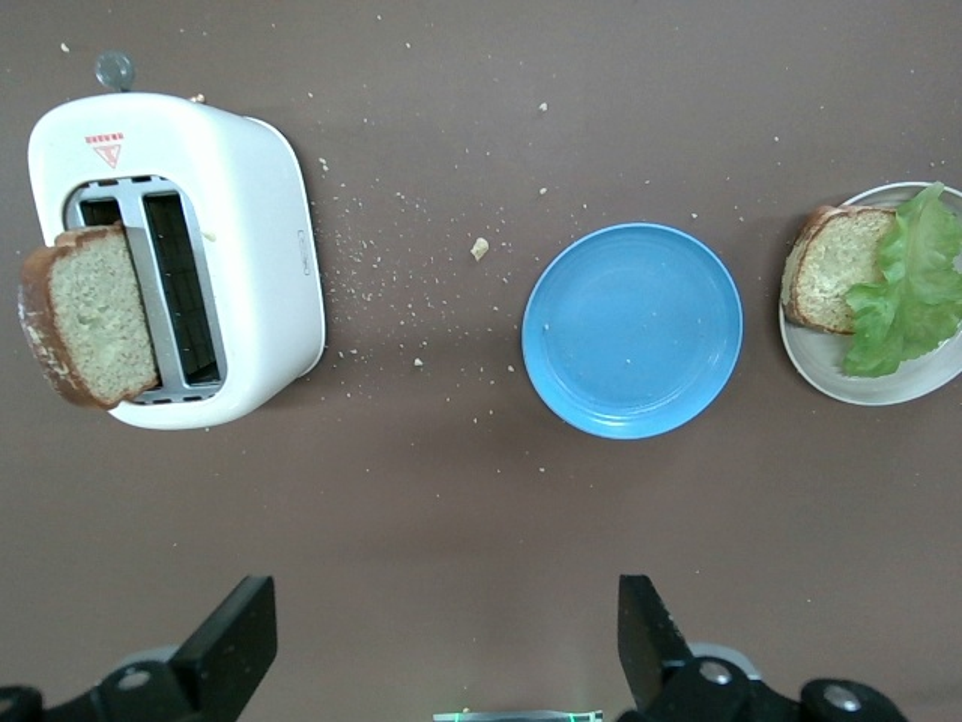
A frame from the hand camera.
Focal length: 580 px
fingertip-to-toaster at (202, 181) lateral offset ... 16.9cm left
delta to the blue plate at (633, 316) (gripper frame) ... 14.5cm right, 7.6cm up, 38.0cm forward
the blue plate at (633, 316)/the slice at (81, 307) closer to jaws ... the slice
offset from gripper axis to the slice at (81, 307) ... 22.7cm left, 8.2cm up
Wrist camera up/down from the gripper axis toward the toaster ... up
